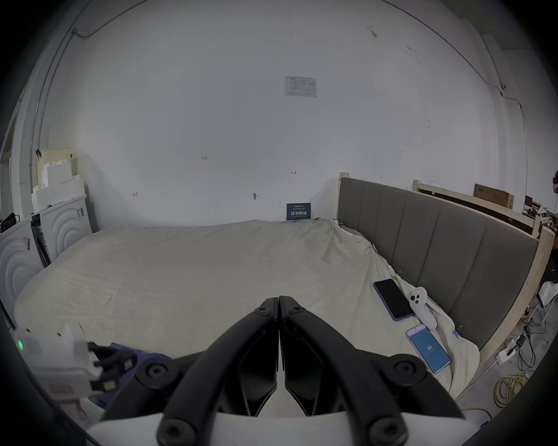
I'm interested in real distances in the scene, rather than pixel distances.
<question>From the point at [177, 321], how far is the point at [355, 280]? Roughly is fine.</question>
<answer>56 centimetres</answer>
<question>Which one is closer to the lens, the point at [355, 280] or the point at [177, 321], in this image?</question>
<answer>the point at [177, 321]</answer>
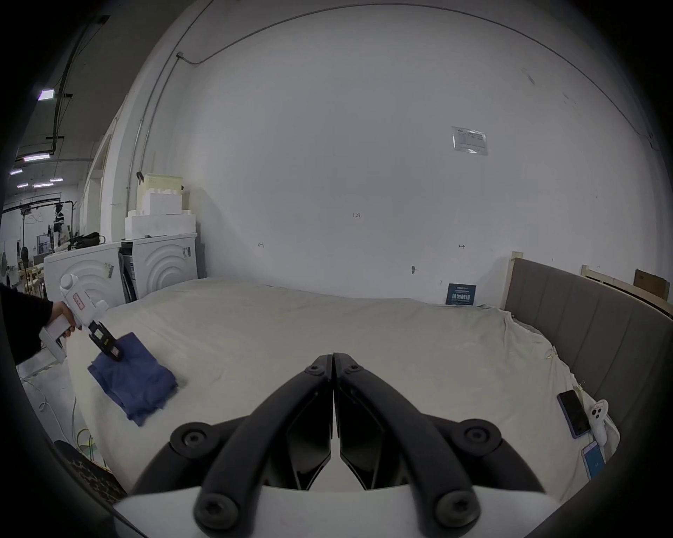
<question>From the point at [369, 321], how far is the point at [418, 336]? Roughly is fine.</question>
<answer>21 centimetres</answer>
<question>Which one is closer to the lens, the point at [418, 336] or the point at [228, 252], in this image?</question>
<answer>the point at [418, 336]</answer>
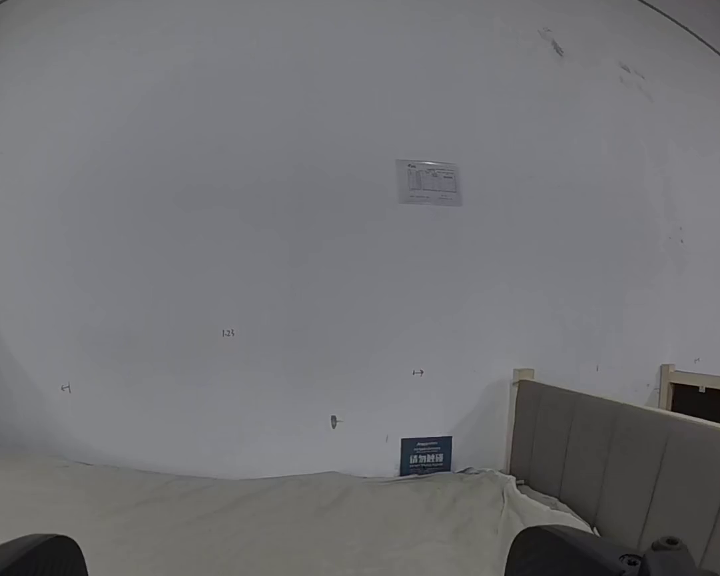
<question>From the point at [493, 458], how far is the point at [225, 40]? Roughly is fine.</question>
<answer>187 centimetres</answer>
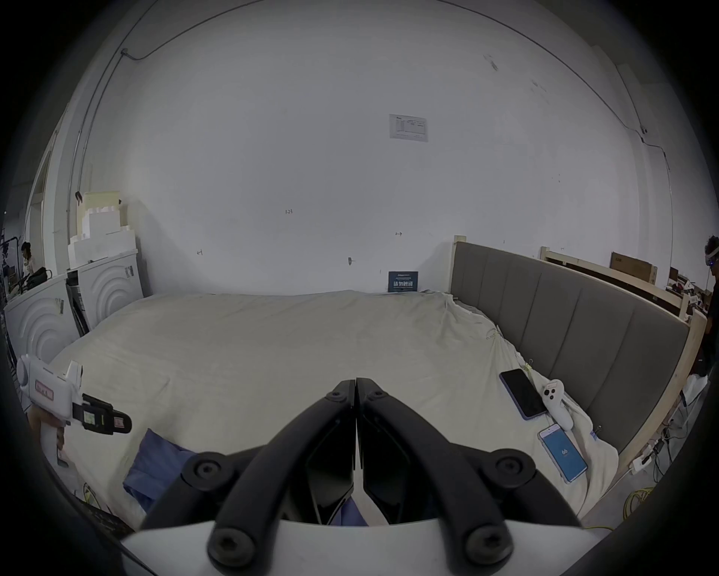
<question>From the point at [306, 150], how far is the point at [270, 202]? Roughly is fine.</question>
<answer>35 centimetres</answer>
